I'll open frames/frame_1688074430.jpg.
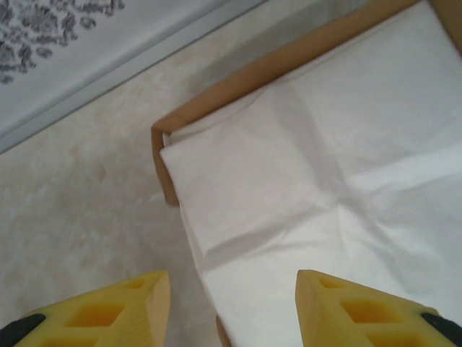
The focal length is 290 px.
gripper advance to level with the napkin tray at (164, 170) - 125 millimetres
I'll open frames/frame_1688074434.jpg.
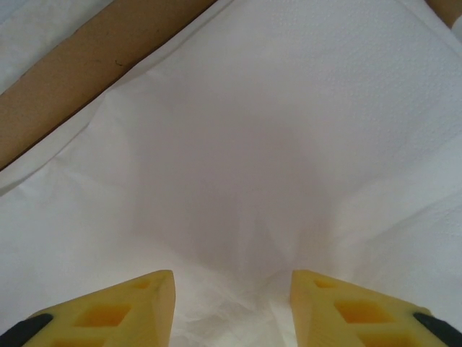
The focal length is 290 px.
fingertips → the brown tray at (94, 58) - 96 millimetres
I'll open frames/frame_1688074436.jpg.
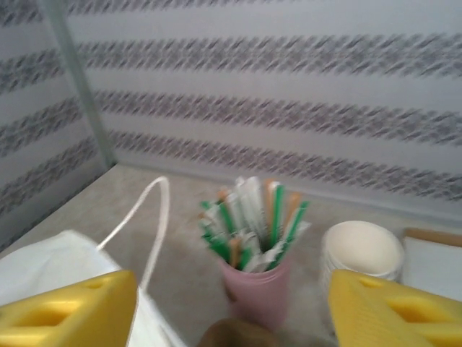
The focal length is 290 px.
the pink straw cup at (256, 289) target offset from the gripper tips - right by 35 millimetres, down by 236 millimetres, forward by 214 millimetres
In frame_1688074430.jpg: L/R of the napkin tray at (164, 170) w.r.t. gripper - left
